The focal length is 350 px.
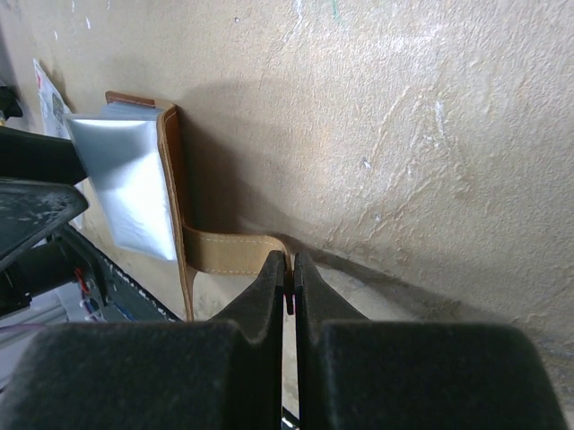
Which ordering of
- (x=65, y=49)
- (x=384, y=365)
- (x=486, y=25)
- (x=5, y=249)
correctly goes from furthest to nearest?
(x=65, y=49) > (x=5, y=249) > (x=486, y=25) > (x=384, y=365)

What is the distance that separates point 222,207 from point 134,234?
0.066m

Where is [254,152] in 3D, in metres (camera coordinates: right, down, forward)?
(-0.018, -0.031, 0.161)

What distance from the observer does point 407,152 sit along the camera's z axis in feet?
0.363

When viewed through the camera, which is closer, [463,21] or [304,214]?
[463,21]

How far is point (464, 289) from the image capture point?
0.114m

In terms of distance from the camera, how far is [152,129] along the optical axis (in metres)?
0.174

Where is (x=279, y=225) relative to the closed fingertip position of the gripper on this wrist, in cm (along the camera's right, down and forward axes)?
(-0.5, -1.3, 1.8)

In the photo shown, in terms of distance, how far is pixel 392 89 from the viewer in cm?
10.7

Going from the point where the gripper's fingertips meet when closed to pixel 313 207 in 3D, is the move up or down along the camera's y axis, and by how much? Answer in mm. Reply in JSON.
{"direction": "up", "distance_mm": 21}

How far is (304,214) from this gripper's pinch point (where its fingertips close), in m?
0.019

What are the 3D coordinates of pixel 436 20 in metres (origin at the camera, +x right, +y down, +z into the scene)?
(0.038, -0.053, 0.092)

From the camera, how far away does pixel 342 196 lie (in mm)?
135

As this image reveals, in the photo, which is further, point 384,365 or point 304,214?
point 304,214

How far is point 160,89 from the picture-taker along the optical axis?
0.649ft

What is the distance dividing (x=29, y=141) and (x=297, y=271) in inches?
7.08

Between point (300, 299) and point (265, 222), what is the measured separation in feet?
0.282

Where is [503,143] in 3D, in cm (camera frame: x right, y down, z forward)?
(5.5, -2.0, 9.2)

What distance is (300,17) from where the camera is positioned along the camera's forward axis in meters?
0.120

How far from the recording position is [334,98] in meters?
0.122

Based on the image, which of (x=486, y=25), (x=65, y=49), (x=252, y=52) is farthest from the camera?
(x=65, y=49)

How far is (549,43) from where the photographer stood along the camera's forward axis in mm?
78

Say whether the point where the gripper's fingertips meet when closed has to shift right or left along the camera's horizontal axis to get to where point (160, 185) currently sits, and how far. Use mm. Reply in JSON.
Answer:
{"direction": "left", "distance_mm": 69}

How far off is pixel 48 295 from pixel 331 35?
842 mm

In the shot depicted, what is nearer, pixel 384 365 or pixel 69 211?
pixel 384 365

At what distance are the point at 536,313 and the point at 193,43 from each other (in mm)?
173

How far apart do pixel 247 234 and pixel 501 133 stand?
128mm
